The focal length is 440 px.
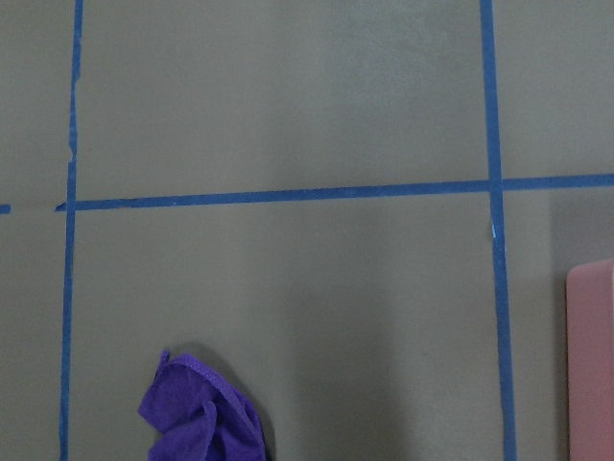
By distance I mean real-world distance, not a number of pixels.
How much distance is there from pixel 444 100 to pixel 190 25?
25.4 cm

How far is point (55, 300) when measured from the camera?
440mm

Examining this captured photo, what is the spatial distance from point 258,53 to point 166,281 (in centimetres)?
23.2

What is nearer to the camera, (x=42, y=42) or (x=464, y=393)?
(x=464, y=393)

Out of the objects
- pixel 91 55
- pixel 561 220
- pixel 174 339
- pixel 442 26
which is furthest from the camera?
pixel 91 55

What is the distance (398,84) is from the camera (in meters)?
0.39

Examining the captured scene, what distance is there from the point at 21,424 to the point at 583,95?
597 millimetres

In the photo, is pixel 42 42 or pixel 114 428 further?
pixel 42 42

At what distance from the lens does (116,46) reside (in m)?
0.45

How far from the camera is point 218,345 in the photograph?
1.332ft

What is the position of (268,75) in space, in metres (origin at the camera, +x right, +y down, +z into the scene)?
(-0.037, -0.143, 0.414)

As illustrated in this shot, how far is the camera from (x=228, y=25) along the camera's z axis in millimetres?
426

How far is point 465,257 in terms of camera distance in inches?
14.51

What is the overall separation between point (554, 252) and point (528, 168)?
0.07 m

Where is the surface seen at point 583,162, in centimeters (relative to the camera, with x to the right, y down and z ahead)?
(22.2, -5.3, 35.6)

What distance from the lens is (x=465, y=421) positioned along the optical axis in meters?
0.36

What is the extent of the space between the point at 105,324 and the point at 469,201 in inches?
13.99

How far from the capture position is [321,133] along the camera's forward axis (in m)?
0.40

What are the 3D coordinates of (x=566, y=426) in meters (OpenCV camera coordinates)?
(0.201, 0.154, 0.344)

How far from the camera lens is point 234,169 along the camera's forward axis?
0.41 m

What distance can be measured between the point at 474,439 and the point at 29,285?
44.0cm

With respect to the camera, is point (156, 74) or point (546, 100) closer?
point (546, 100)

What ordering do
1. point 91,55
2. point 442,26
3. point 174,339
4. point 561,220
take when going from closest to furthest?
point 561,220 < point 442,26 < point 174,339 < point 91,55
